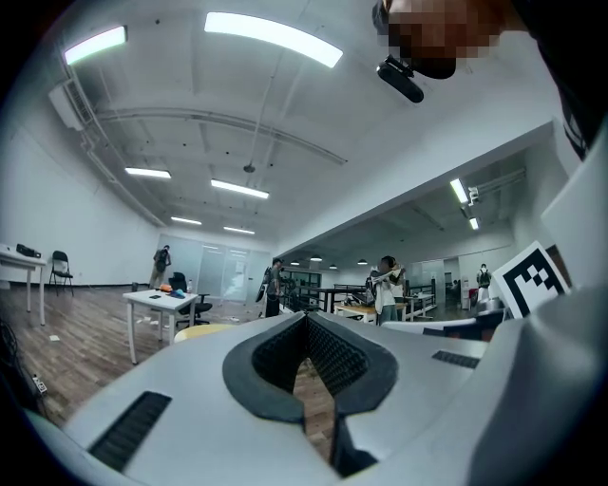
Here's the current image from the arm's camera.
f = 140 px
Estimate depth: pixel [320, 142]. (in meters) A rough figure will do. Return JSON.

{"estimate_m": 2.27}

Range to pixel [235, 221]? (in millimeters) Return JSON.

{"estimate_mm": 6023}

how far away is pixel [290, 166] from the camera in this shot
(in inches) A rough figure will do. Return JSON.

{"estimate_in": 123}

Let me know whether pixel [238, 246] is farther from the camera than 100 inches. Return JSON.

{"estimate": true}

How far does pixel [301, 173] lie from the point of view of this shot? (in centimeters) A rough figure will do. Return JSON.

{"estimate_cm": 334}

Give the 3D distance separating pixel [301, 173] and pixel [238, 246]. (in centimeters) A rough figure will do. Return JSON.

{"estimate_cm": 430}

